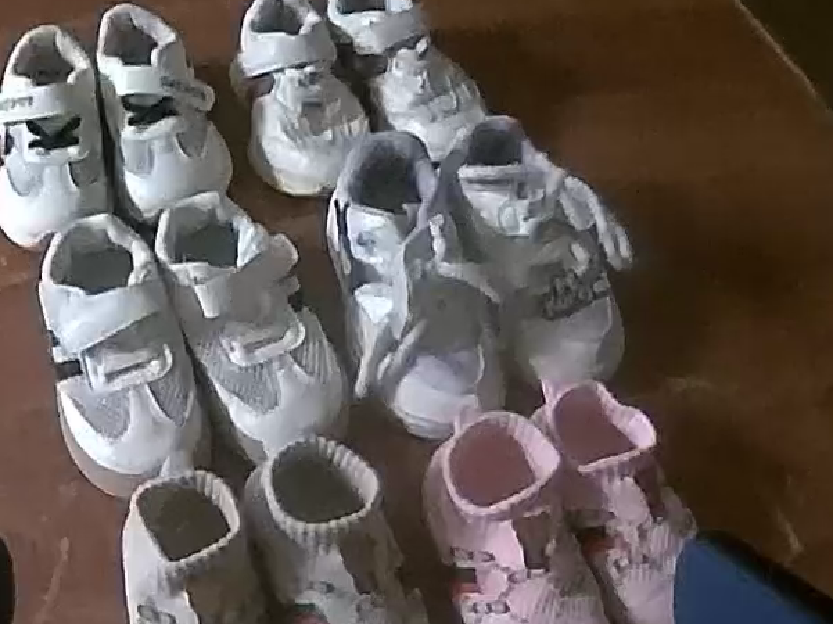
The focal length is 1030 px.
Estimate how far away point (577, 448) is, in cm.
45.7
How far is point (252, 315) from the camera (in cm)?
50.0
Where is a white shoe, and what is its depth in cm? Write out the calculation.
Location: (129, 405)
Endpoints: (56, 370), (182, 337)
Span in the image = sqrt((182 - 56)^2 + (370 - 337)^2) = 130 px
Real span ≈ 6.5 cm
Distance from the camera = focal length * real span / span in the image = 1030 * 6.5 / 130 = 51.5 cm
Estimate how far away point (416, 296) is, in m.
0.491
